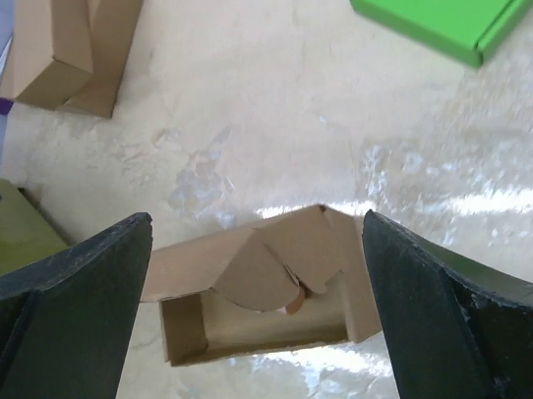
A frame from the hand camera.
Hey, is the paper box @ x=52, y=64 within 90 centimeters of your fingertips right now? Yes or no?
Yes
